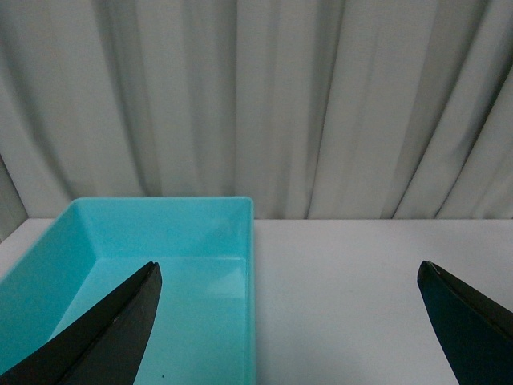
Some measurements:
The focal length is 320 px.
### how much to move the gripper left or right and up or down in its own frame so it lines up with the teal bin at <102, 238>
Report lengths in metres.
left 0.229 / down 0.210

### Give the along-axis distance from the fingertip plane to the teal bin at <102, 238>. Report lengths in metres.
0.288

